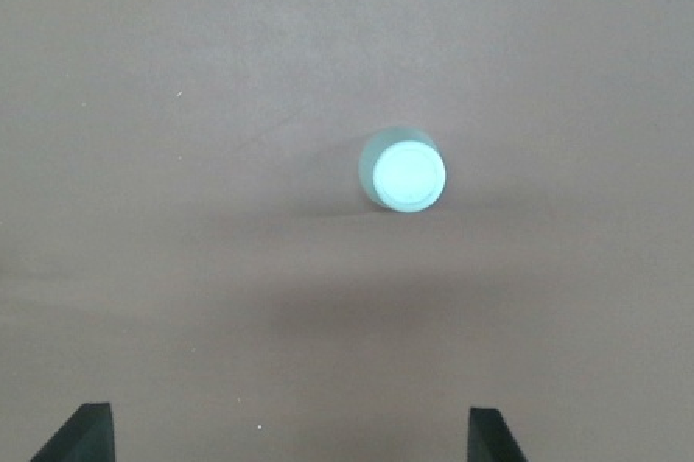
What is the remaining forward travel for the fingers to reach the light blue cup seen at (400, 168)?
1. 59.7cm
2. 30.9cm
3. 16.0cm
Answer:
2. 30.9cm
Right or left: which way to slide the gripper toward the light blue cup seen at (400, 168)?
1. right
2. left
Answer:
1. right
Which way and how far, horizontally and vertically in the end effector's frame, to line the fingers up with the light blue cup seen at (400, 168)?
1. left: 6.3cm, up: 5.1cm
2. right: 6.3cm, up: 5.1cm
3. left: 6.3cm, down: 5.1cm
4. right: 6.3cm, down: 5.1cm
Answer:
2. right: 6.3cm, up: 5.1cm
